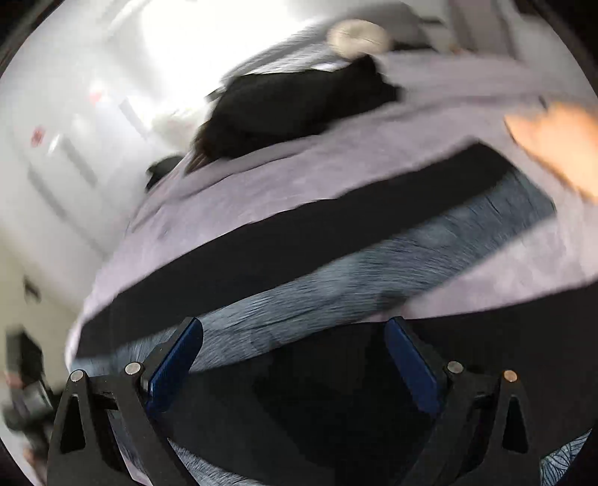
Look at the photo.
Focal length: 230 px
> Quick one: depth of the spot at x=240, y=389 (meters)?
0.15
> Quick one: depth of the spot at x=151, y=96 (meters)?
1.68
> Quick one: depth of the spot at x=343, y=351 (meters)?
0.14
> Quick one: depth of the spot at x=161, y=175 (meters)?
1.59
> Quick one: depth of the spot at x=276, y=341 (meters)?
0.16
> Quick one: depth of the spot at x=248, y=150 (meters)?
0.51
